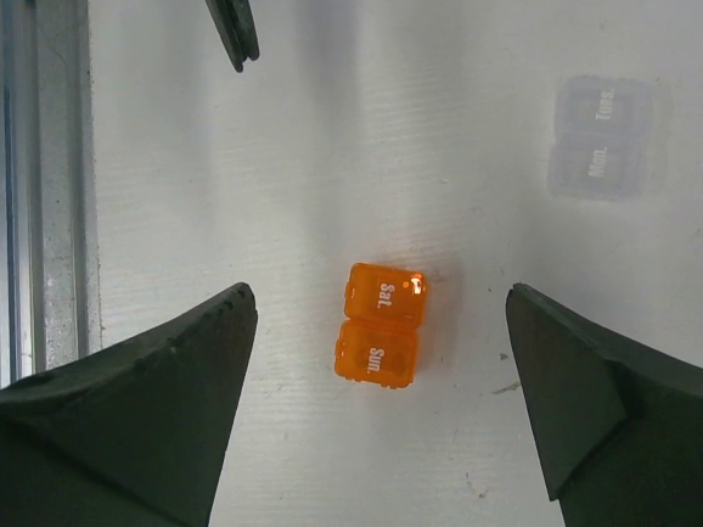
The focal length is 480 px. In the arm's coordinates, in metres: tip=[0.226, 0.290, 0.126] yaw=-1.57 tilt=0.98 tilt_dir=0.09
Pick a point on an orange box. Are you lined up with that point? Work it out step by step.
Orange box: at (375, 353)
Going straight down, the gripper lands at: (406, 290)
Offset right in the image ~ -0.015 m
Offset up in the image ~ -0.031 m
Image right, in the arm's axes = (cos(yaw), sin(yaw)) = (cos(-1.57), sin(-1.57)) = (0.001, -1.000)
Image up, in the arm's axes = (-sin(yaw), cos(yaw)) = (1.000, 0.001)
Move = offset right * image right + offset up * image up = -0.015 * (0.001, -1.000) + (-0.031) * (1.000, 0.001) = (-0.031, 0.015) m
Goal = tip + move = (0.226, 0.290) + (-0.031, 0.015) = (0.195, 0.305) m
Distance to move = sqrt((-0.031)**2 + 0.015**2) = 0.034 m
Lined up (within 0.02 m)? 0.034 >= 0.02, so no
